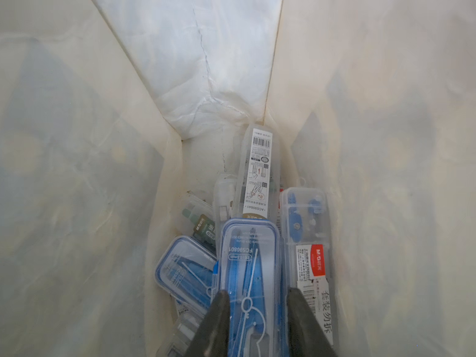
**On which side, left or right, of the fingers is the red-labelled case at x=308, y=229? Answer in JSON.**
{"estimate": "right"}

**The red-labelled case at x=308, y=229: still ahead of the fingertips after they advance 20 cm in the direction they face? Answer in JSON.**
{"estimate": false}

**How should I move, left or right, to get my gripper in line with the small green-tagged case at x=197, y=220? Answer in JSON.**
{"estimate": "left"}

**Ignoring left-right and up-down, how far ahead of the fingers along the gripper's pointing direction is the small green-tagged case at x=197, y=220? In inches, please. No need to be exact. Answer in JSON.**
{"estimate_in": 5}

